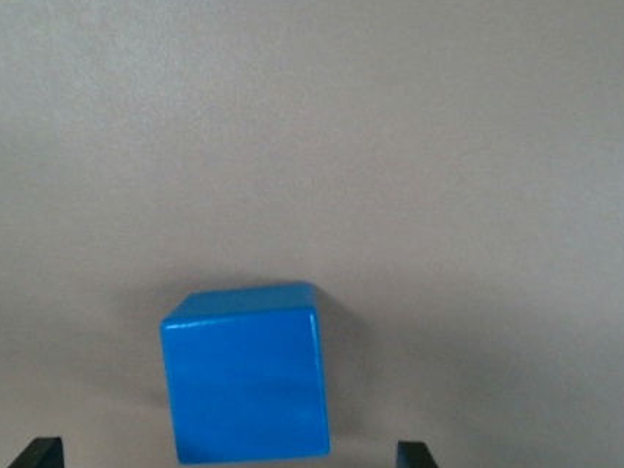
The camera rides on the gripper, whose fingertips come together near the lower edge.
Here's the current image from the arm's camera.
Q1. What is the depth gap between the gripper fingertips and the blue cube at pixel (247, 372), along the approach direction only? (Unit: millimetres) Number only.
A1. 16

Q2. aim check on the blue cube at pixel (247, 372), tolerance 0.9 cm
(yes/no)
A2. no

